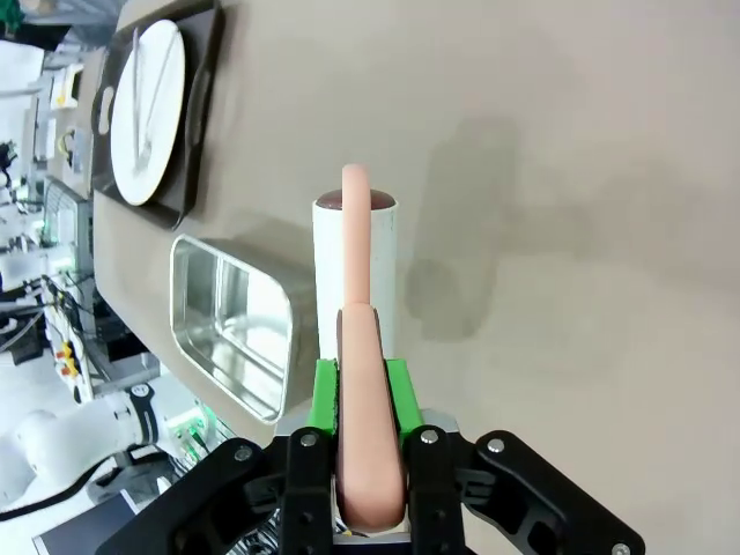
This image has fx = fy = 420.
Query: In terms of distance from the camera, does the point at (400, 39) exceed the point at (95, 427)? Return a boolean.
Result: false
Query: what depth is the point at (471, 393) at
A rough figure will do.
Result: About 275 mm from the camera.
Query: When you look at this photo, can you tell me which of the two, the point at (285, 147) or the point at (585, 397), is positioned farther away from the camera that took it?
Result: That would be the point at (285, 147).
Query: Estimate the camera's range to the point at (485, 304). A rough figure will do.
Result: It's about 261 mm away.
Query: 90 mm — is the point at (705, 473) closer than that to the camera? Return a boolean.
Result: false
